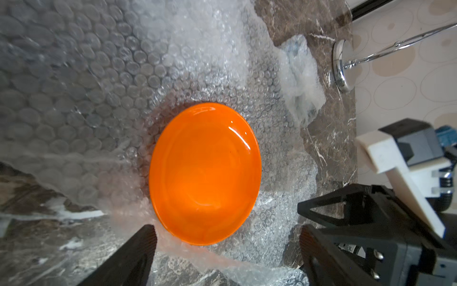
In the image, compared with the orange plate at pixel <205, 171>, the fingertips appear lower.
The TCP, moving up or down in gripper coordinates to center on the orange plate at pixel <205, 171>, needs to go 29 mm down.
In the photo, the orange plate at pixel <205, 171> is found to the left of the gripper.
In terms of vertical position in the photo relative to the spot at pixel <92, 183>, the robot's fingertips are further down.
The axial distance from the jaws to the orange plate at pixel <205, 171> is 97 mm.
